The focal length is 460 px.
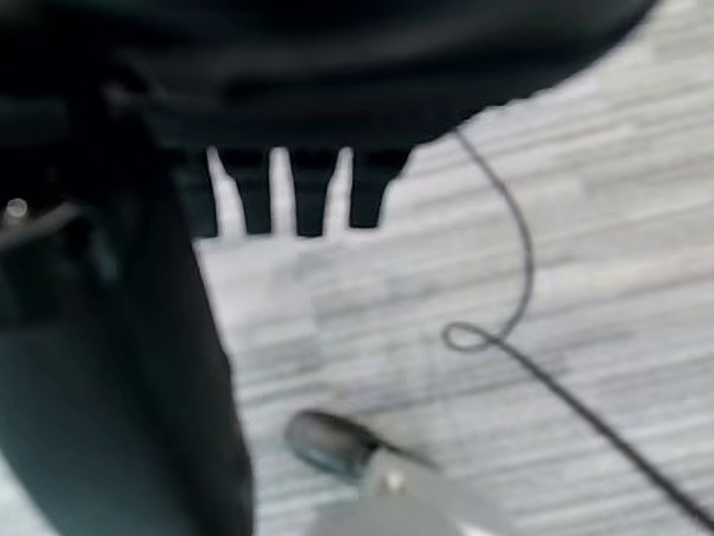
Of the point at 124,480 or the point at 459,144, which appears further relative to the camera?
the point at 459,144

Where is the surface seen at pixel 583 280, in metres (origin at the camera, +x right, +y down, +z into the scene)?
(0.306, 0.016, 0.665)

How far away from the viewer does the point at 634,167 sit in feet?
2.257

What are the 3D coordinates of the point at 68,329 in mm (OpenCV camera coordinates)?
(-33, 7, 49)

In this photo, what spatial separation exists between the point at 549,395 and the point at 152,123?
67.6cm

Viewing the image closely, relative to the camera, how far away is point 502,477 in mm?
631

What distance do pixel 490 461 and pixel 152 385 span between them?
0.651m

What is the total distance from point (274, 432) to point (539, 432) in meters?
0.347

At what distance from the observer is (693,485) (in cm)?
64.3

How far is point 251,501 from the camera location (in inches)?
3.57

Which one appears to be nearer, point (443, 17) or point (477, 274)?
point (443, 17)

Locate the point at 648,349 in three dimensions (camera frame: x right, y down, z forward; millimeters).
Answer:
(383, 106, 658)

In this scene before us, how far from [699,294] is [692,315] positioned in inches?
1.23

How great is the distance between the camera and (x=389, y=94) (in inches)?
2.22

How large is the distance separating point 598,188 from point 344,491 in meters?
0.539

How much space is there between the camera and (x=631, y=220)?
678mm

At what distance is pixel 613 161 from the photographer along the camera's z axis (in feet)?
2.259

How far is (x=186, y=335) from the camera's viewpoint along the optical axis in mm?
64

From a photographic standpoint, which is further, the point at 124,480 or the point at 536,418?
the point at 536,418

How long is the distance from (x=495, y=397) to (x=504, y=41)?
643 mm

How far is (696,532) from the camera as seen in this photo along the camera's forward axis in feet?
2.088
